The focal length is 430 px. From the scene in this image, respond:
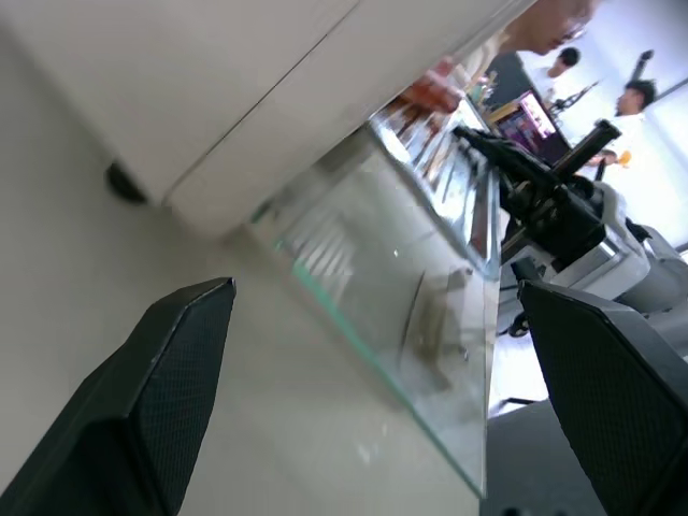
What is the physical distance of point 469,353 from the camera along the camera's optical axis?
0.987 ft

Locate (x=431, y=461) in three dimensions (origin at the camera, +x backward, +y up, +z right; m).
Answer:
(-0.210, -0.102, 0.044)

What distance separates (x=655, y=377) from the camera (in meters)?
0.061

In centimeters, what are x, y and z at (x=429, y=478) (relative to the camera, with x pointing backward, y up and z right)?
(-20.4, -10.7, 4.2)

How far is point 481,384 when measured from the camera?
0.293 m

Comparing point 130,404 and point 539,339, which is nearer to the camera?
point 130,404

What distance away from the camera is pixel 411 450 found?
0.666 ft

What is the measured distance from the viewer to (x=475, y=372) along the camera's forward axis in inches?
11.66

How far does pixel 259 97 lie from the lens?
11.1 centimetres

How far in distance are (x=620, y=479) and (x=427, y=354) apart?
0.650 ft

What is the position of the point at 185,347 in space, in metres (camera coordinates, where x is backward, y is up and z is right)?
(-0.072, -0.015, -0.027)

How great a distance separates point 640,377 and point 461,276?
26.7cm

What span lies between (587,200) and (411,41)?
0.253 m

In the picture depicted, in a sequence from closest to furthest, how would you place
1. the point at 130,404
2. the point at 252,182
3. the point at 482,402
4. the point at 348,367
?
the point at 130,404, the point at 252,182, the point at 348,367, the point at 482,402

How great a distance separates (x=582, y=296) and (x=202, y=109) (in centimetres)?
10.7

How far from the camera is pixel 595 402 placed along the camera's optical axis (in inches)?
2.81

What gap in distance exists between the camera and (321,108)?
109 mm

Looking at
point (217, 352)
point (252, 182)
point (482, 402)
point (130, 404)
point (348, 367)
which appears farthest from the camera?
point (482, 402)

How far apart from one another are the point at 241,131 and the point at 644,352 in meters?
0.105

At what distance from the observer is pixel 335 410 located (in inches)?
7.00

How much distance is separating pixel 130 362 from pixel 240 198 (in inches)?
2.91

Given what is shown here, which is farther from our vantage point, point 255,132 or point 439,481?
point 439,481

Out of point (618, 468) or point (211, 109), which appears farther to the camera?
point (211, 109)
